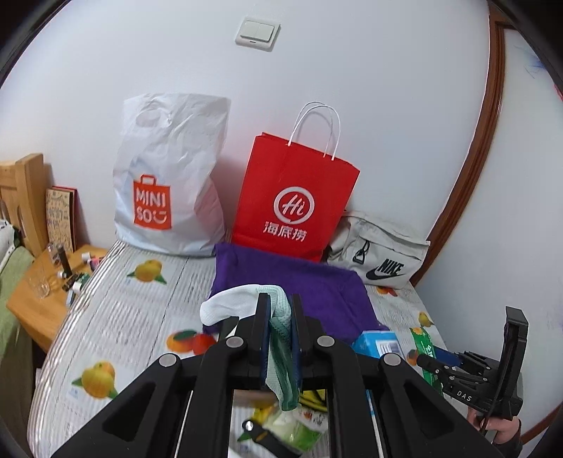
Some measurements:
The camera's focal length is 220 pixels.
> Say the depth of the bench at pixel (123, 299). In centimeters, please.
30.0 cm
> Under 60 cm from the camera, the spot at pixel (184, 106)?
yep
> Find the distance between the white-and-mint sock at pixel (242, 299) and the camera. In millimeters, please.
135 mm
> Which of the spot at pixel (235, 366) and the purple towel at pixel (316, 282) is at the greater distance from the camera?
the purple towel at pixel (316, 282)
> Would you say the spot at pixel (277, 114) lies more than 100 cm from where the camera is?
nope
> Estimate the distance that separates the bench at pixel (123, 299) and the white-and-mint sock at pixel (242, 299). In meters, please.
0.305 m
